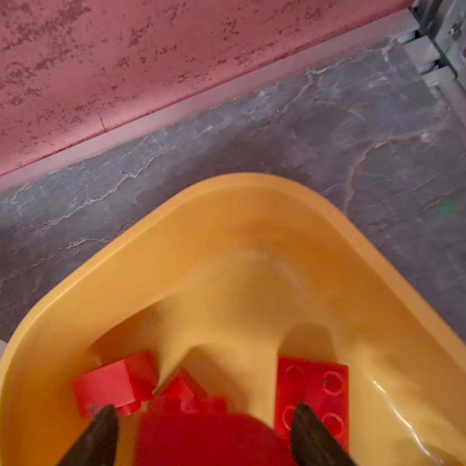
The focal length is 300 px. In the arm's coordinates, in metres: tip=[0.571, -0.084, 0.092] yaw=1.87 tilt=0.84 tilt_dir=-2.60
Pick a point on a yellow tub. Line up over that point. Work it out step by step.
Yellow tub: at (239, 218)
Where the gripper would land: (230, 401)
Gap right in the picture ~ 0.014 m
Gap up in the picture ~ 0.079 m
Picture right, in the arm's axes = (cos(yaw), sin(yaw)) = (cos(1.87), sin(1.87)) = (-0.295, 0.956)
Picture up, in the arm's axes = (-sin(yaw), cos(yaw)) = (-0.956, -0.295)
Move = gap right * picture right + gap up * picture up = 0.014 * (-0.295, 0.956) + 0.079 * (-0.956, -0.295) = (-0.080, -0.010) m
Target = tip + move = (0.571, -0.084) + (-0.080, -0.010) = (0.491, -0.094) m
Distance to move = sqrt((-0.080)**2 + (-0.010)**2) = 0.081 m
Lined up before moving (within 0.02 m)? 0.081 >= 0.02, so no
